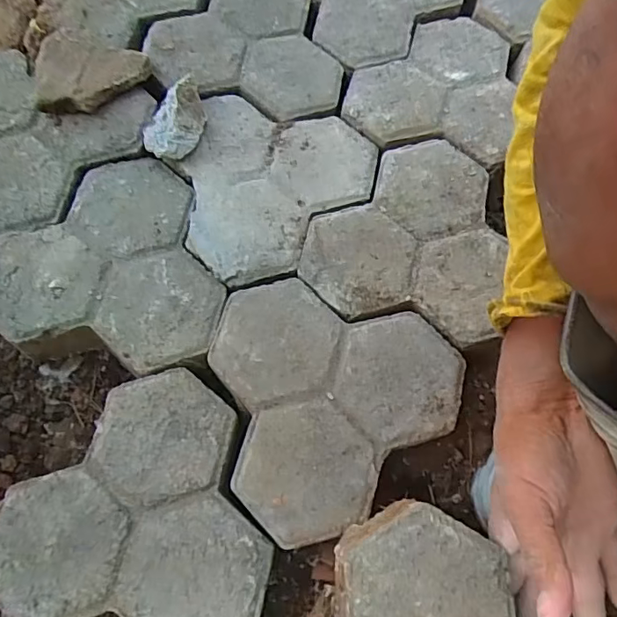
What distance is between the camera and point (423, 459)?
44.3 cm

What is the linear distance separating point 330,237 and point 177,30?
10.57 inches

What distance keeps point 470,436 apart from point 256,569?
7.91 inches

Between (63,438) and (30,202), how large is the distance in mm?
200

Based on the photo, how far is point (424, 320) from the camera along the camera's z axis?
426 mm

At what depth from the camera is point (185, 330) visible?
41.8 centimetres

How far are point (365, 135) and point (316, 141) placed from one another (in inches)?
1.84

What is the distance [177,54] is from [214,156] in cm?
11.8

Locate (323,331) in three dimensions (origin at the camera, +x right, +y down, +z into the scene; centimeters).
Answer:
(1.1, 1.8, 41.5)

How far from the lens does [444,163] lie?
0.475m

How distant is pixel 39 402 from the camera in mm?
447

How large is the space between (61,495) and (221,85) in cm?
38.0

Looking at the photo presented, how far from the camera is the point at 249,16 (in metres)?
0.536

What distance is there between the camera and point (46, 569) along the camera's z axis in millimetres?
353

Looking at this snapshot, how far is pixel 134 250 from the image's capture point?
1.446 ft

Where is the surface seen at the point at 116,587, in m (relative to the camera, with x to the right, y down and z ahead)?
(-0.128, 0.187, 0.353)

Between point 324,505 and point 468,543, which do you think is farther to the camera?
point 324,505

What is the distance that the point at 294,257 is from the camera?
0.450 m

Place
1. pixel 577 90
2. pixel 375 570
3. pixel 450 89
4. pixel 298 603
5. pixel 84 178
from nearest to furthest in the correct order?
pixel 577 90, pixel 375 570, pixel 298 603, pixel 84 178, pixel 450 89

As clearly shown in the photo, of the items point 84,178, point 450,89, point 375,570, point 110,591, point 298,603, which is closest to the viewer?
point 375,570

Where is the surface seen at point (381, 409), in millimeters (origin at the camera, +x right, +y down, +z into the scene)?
(55, 76, 398)

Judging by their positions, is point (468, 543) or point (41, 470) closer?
point (468, 543)

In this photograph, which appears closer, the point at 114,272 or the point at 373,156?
the point at 114,272
